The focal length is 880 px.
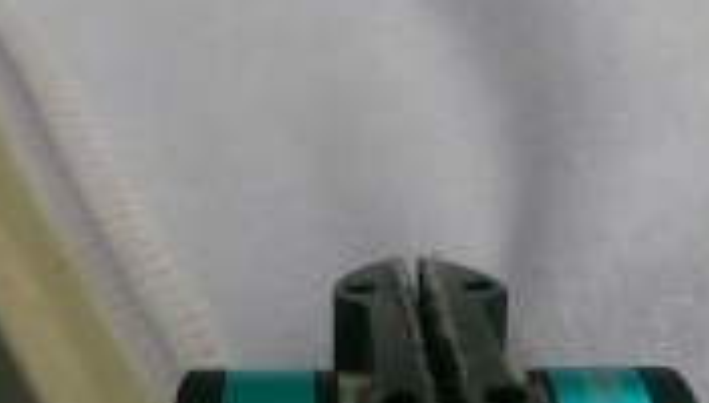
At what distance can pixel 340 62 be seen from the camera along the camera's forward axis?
15.7 cm

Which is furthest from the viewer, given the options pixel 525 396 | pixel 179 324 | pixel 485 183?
pixel 485 183

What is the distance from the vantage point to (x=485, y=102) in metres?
0.148

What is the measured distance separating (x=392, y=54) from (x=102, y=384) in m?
0.074

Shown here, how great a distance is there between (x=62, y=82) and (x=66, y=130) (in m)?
0.012

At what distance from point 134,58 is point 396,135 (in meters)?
0.051

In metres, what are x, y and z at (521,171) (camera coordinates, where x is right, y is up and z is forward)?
(0.026, 0.004, 0.138)

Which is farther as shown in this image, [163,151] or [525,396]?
[163,151]

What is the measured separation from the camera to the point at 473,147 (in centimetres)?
14.2

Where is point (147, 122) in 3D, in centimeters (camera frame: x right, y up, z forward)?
(-3.5, 1.3, 15.0)

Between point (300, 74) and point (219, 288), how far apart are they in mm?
47

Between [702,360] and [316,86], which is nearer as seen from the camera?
[702,360]

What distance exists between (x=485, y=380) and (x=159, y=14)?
113 millimetres

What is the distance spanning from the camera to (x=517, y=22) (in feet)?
0.521

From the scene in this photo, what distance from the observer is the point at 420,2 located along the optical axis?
0.540ft

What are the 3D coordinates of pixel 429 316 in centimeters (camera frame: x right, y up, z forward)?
(0.8, -1.3, 9.6)

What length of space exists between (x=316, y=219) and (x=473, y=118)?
31 mm

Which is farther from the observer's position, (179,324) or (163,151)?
(163,151)

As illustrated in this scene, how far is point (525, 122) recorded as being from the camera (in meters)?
0.144

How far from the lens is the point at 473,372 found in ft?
0.263

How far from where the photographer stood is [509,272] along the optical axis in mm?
127

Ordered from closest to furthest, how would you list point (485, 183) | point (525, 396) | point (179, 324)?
point (525, 396) → point (179, 324) → point (485, 183)

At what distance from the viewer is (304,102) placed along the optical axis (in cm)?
15.2
